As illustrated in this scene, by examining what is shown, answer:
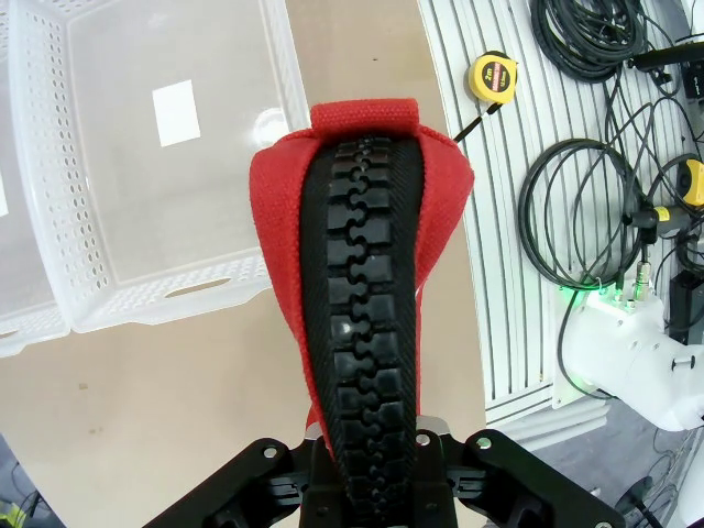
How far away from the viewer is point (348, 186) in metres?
0.086

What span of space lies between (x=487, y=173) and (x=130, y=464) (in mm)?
562

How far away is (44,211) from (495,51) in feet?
1.667

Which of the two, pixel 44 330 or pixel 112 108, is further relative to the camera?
pixel 112 108

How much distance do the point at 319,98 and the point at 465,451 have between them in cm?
28.4

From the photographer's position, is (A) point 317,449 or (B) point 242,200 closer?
(A) point 317,449

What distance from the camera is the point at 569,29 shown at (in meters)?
0.408

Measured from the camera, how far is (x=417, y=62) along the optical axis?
1.007 feet

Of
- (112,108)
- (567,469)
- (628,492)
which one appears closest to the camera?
(112,108)

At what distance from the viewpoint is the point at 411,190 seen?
91 millimetres

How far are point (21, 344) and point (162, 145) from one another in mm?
206

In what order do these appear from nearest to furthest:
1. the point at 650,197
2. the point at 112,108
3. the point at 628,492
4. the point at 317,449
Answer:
1. the point at 317,449
2. the point at 112,108
3. the point at 650,197
4. the point at 628,492

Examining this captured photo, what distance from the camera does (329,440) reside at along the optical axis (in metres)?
0.087

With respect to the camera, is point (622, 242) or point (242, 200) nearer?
point (242, 200)

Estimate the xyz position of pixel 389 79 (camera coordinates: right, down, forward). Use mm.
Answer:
(33, -159, 308)

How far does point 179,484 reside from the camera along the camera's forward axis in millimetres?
376

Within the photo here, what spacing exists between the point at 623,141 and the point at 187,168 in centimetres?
60.4

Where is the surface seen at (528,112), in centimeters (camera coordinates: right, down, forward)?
(24.0, -21.1, 47.3)

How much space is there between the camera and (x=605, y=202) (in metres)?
0.521

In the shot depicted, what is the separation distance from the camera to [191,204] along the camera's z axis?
0.306 metres

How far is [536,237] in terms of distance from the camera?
516 mm

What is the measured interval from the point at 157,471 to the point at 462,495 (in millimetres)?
398

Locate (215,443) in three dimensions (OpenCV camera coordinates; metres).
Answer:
(-0.141, 0.181, 0.368)
